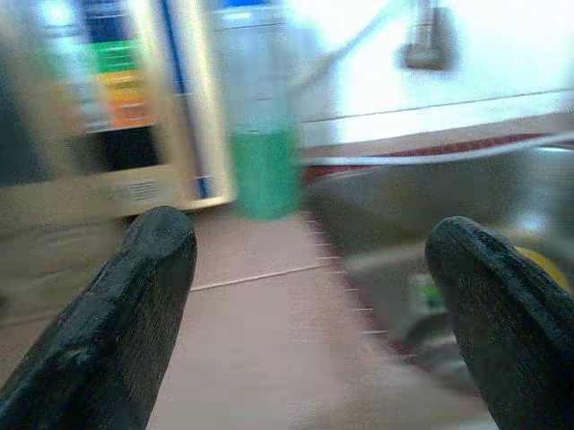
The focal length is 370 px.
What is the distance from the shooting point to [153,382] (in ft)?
0.24

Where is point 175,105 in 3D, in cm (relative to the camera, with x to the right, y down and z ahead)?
(-8.6, -8.2, 27.2)

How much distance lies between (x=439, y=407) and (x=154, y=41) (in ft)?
0.92

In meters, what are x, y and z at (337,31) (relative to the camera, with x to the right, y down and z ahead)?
(0.060, -0.227, 0.447)

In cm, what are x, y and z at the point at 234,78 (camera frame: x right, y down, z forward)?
(-4.2, -10.2, 27.1)

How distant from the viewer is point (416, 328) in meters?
0.40

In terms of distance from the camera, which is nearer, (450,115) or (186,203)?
(186,203)

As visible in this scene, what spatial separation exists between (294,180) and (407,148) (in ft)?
0.75

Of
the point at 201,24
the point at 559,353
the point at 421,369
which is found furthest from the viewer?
the point at 201,24

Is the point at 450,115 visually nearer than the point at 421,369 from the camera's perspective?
No

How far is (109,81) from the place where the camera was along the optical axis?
25.3cm

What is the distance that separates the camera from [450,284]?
0.09 metres

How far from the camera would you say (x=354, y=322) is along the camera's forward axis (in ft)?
0.73

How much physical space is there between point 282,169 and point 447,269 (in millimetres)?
236

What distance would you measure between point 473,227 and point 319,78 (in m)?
0.42

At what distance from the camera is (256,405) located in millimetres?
177

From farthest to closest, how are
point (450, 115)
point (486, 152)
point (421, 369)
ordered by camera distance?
point (450, 115), point (486, 152), point (421, 369)

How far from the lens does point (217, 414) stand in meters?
0.17

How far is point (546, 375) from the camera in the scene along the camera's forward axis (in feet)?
0.19

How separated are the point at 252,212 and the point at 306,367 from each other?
0.542ft

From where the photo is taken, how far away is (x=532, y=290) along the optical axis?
66 millimetres

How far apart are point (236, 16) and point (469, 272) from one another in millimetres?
246
